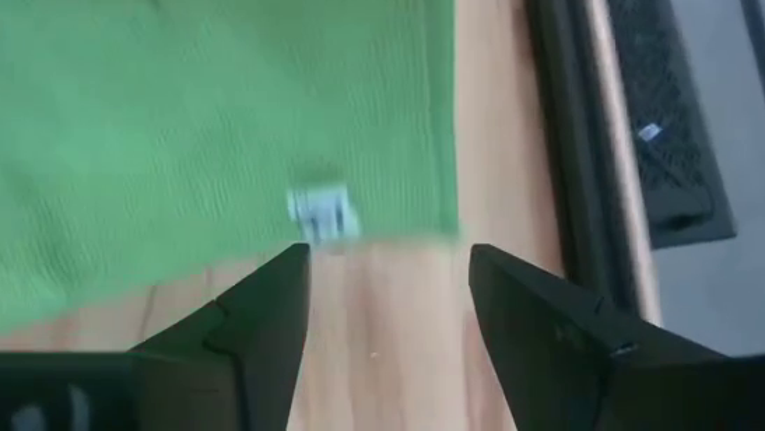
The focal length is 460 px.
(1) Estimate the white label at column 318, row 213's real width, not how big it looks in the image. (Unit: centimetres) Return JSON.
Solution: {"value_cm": 2.5}
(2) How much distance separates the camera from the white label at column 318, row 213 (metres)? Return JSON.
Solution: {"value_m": 0.180}
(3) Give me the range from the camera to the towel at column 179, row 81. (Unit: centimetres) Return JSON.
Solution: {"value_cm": 17.6}
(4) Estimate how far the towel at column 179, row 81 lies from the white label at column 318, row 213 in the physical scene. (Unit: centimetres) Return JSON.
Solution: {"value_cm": 7.4}
